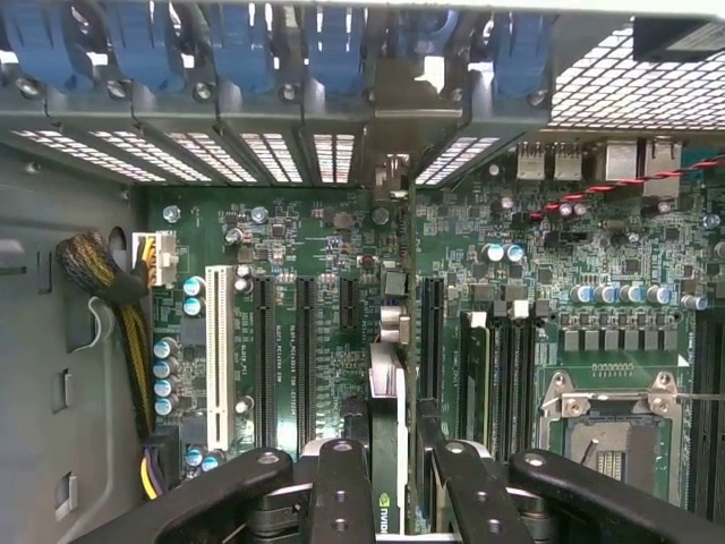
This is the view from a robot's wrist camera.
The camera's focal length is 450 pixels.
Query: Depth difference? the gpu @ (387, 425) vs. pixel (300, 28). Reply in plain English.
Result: Relative to the camera, the gpu @ (387, 425) is deeper than pixel (300, 28) by 0.037 meters.
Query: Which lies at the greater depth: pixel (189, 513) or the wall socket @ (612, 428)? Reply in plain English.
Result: I can't tell, because I don't see any wall socket.
